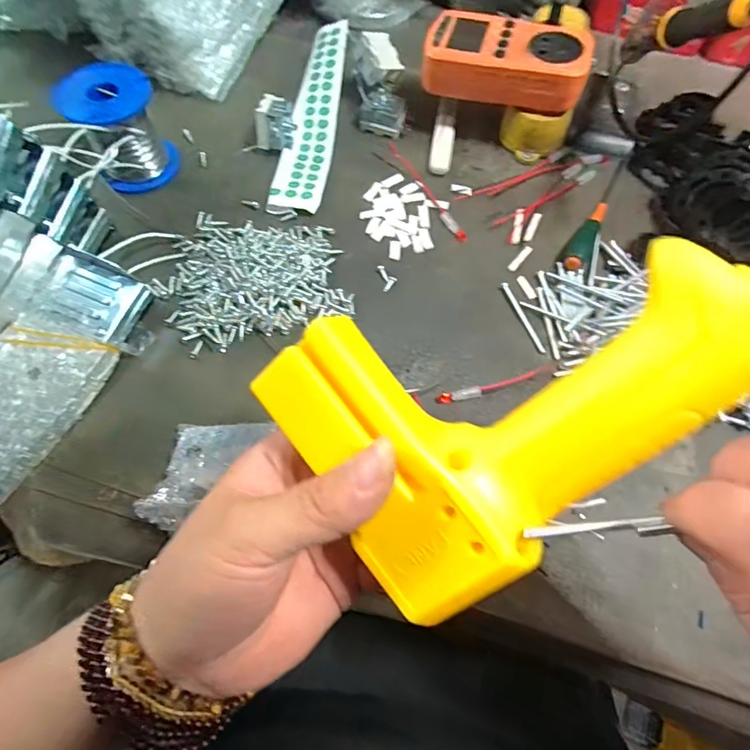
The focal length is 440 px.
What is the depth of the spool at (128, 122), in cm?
34.4
